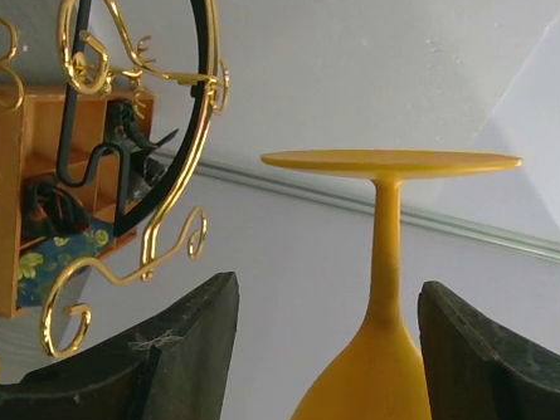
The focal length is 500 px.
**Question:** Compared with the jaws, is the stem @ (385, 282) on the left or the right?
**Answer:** Easy: right.

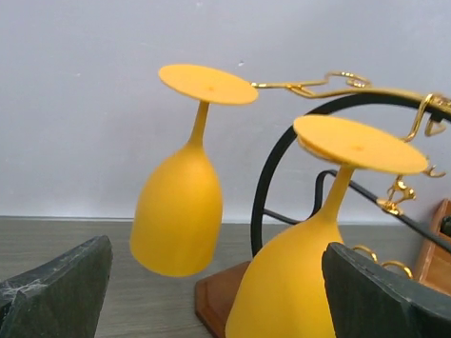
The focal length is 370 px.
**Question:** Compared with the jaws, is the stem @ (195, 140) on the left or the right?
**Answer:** Easy: left.

